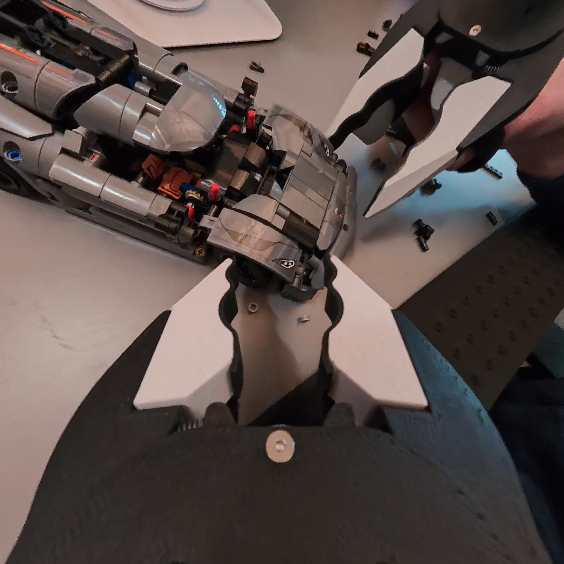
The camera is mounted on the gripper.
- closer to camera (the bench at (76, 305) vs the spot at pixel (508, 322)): The bench at (76, 305).
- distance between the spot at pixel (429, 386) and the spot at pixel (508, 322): 21.8cm.
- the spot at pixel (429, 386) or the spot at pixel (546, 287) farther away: The spot at pixel (546, 287).
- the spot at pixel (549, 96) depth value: 16.4cm.
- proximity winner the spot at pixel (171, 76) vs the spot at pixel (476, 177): The spot at pixel (171, 76).
